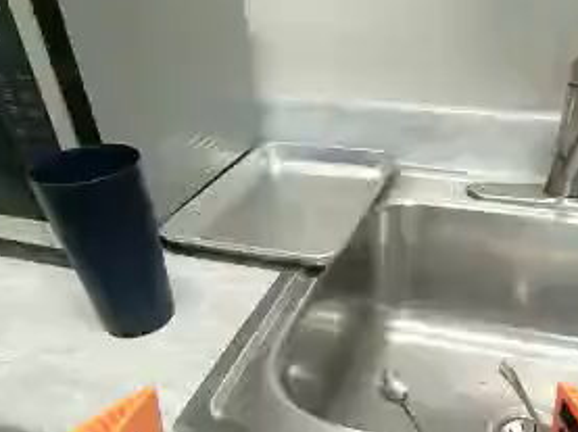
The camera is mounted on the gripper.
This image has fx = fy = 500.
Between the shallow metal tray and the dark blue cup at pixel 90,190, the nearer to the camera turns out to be the dark blue cup.
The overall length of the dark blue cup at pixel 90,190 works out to 7.1 in.
